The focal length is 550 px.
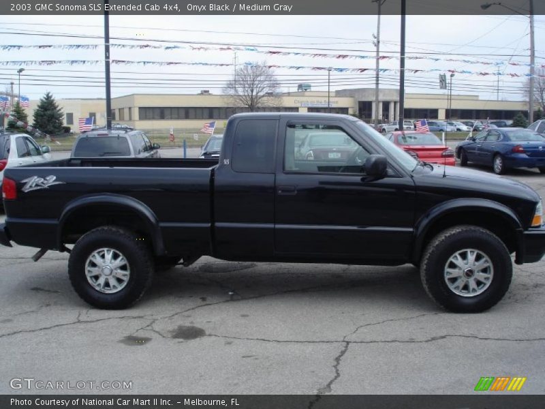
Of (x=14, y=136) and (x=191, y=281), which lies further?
(x=14, y=136)

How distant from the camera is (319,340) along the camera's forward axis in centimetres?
479

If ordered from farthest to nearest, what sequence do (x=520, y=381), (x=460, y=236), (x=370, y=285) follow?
(x=370, y=285) → (x=460, y=236) → (x=520, y=381)

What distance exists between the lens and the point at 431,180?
5.34 m

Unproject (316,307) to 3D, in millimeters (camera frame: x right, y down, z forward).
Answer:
(447, 1044, 5648)

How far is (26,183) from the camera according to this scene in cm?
562

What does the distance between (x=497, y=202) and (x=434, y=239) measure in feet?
2.25

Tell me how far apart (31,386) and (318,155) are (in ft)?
10.5

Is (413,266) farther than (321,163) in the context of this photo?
Yes

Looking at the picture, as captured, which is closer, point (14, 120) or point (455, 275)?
point (455, 275)

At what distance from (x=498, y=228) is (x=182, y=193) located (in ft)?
10.5

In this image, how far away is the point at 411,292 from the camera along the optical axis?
6141 millimetres

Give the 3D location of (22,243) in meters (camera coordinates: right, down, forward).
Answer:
(-2.59, 0.40, 5.73)

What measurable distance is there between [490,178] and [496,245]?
735mm

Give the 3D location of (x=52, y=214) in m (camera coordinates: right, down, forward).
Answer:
(-2.22, 0.10, 5.60)

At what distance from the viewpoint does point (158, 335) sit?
195 inches

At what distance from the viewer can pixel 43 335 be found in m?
4.95

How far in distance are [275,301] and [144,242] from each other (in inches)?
59.3

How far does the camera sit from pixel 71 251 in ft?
18.7

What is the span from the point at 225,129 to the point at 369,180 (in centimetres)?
151

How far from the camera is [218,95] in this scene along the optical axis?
6406 cm

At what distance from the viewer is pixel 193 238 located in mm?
5527

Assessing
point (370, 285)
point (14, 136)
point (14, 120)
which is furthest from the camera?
point (14, 120)
